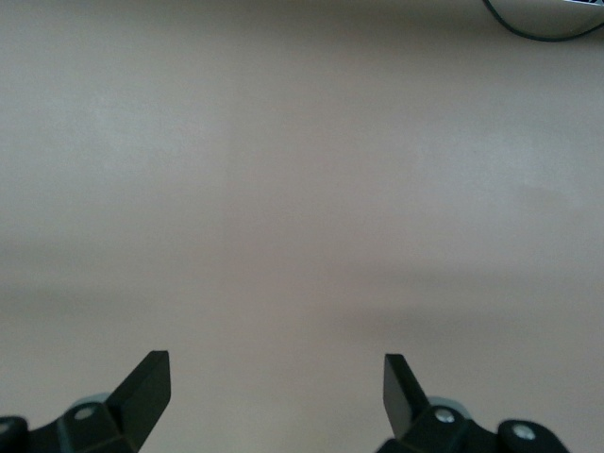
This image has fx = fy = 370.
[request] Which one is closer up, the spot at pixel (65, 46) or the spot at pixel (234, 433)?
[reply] the spot at pixel (65, 46)
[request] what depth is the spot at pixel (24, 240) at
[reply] 554 millimeters
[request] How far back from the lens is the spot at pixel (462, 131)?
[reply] 575 millimeters
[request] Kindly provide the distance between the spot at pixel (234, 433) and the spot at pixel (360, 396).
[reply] 223 millimeters
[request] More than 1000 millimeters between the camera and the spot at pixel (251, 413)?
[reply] no
